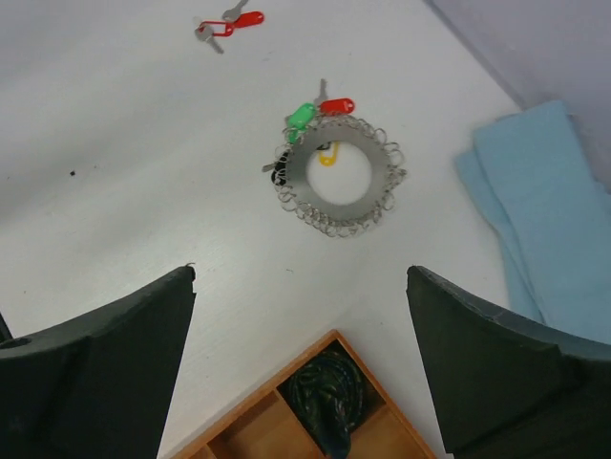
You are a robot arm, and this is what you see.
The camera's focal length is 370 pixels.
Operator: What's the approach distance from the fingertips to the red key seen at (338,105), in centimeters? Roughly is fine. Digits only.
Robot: 37
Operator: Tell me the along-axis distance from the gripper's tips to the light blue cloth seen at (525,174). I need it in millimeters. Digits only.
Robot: 267
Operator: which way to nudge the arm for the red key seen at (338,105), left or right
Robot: right
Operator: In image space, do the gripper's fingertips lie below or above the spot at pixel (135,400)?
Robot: above
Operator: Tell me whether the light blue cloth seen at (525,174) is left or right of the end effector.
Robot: right
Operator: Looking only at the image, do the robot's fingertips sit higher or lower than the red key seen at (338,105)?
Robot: lower
